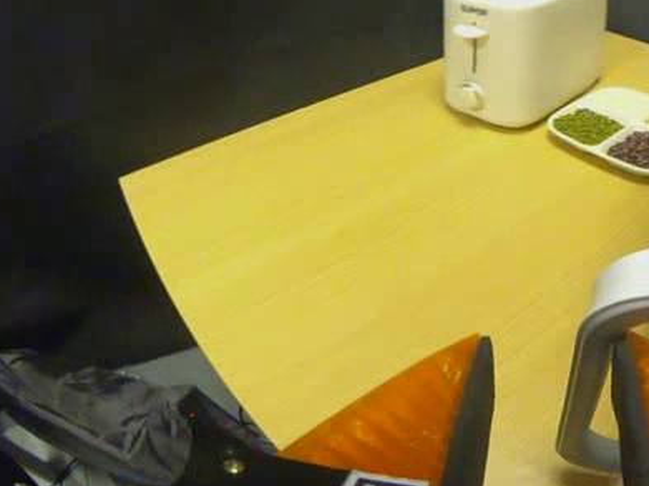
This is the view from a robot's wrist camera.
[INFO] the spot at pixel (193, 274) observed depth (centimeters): 51.2
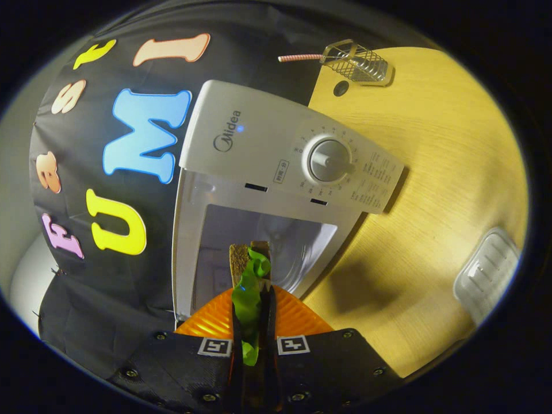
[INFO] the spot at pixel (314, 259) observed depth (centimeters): 29.6
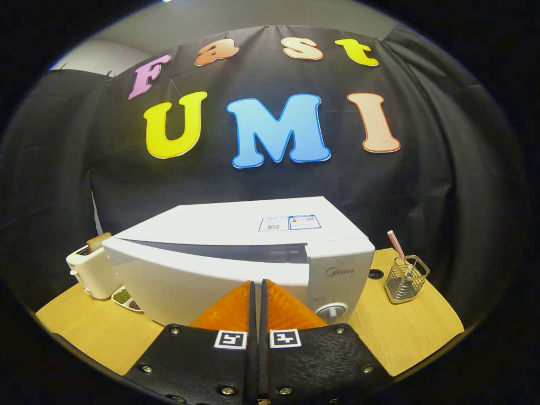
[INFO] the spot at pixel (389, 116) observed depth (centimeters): 52.1
